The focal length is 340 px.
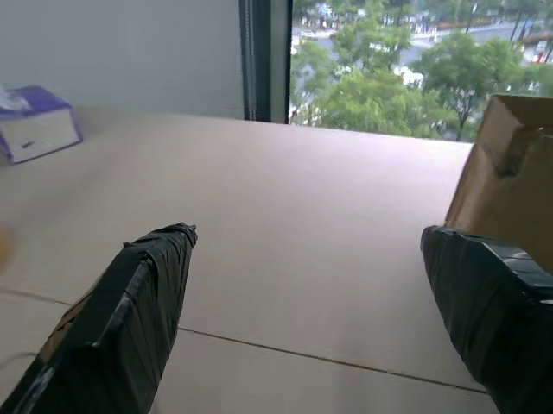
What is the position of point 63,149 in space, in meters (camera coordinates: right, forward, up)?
(-0.312, 0.505, 0.086)

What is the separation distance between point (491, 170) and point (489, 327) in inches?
8.44

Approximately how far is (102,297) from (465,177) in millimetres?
328

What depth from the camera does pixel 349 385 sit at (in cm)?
22.1

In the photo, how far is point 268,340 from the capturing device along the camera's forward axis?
0.25m

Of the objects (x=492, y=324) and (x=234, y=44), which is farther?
(x=234, y=44)

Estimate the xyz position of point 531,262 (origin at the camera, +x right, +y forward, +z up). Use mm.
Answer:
(53, 69, -11)

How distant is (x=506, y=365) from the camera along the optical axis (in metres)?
0.07

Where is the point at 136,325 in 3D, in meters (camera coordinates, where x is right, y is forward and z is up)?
(-0.025, 0.062, -0.022)

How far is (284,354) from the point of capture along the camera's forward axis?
23.9 centimetres

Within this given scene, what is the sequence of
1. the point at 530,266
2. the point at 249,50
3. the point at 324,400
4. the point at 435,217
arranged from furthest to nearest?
the point at 249,50
the point at 435,217
the point at 324,400
the point at 530,266

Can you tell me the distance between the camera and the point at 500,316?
6.6 cm

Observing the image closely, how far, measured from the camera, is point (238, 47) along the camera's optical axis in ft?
2.50

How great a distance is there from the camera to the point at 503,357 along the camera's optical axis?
0.07m

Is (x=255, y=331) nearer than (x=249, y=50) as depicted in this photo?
Yes

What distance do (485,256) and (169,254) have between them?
7.1 cm

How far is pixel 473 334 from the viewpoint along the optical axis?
2.93 inches

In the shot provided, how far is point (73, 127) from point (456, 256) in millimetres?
561

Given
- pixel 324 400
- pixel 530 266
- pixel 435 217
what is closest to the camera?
pixel 530 266

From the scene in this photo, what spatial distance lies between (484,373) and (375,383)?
0.17 meters

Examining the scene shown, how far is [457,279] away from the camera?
8.1cm

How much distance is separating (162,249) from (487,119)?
298 millimetres

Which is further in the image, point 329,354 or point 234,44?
point 234,44
